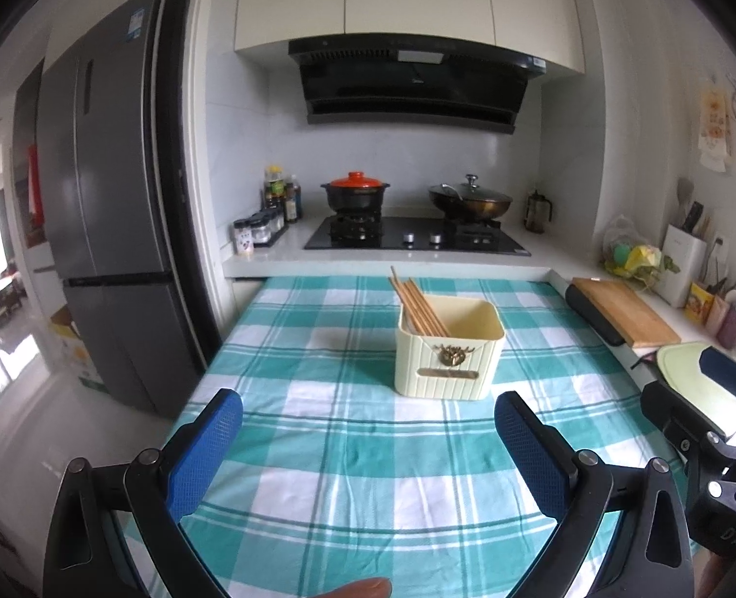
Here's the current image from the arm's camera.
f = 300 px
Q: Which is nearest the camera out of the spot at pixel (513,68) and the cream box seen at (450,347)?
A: The cream box seen at (450,347)
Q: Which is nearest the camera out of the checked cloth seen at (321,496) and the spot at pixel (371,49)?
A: The checked cloth seen at (321,496)
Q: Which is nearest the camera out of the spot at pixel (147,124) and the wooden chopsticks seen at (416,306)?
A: The wooden chopsticks seen at (416,306)
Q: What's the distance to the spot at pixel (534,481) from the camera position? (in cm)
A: 7.1 centimeters
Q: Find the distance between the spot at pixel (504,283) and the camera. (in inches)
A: 33.0 inches
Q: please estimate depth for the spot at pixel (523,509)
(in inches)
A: 10.9 inches
